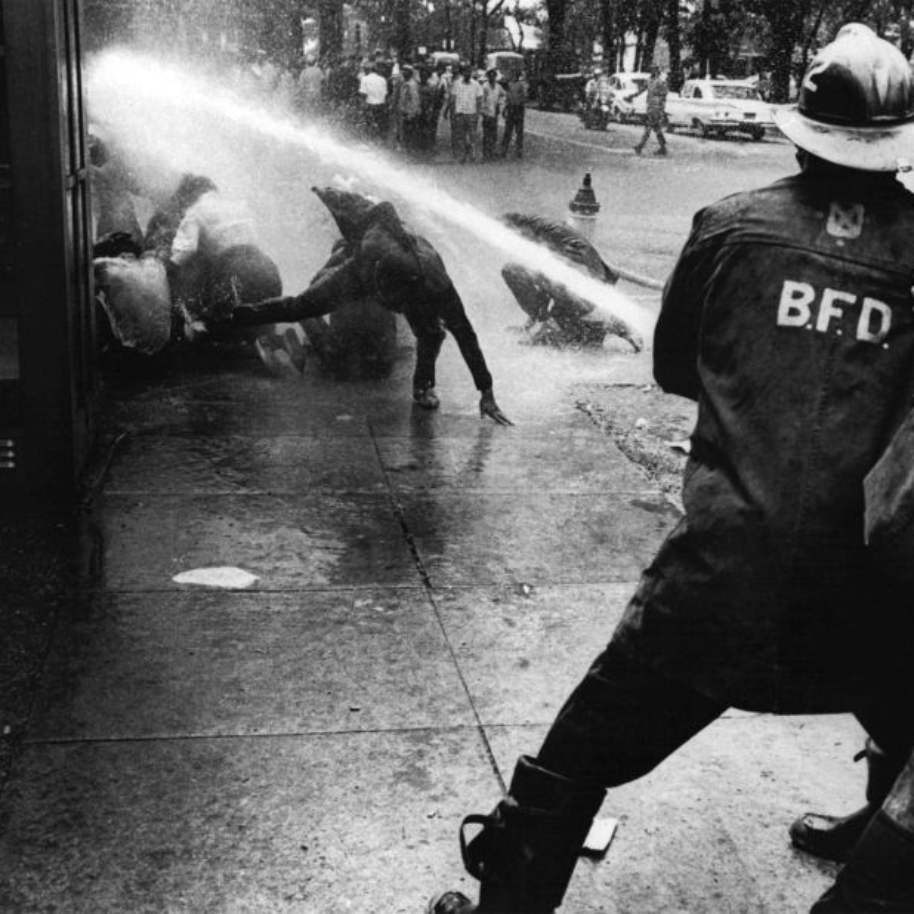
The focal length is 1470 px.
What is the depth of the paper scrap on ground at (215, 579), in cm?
512.5
